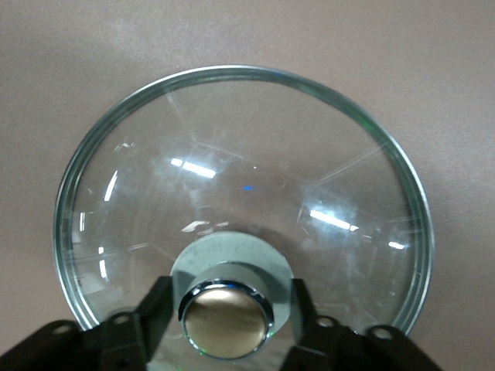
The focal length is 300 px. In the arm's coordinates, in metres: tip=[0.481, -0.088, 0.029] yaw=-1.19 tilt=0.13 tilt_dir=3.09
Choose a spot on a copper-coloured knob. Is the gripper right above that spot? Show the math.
Copper-coloured knob: at (224, 319)
Where the gripper would land: (231, 302)
Offset right in the image: about 0.000 m
Offset up in the image: about 0.006 m, ignoring height (the point only appears below the landing spot because of the viewpoint)
Image right, in the arm's axes = (cos(yaw), sin(yaw)) = (cos(-1.19), sin(-1.19)) = (0.372, -0.928)
Image up, in the arm's axes = (-sin(yaw), cos(yaw)) = (0.928, 0.372)
Move = offset right * image right + offset up * image up = 0.000 * (0.372, -0.928) + 0.006 * (0.928, 0.372) = (0.006, 0.002) m
New position = tip + move = (0.481, -0.088) + (0.006, 0.002) = (0.487, -0.086) m
Length of the move = sqrt(0.006^2 + 0.002^2) = 0.006 m
Lined up (within 0.02 m)? 0.006 < 0.02, so yes
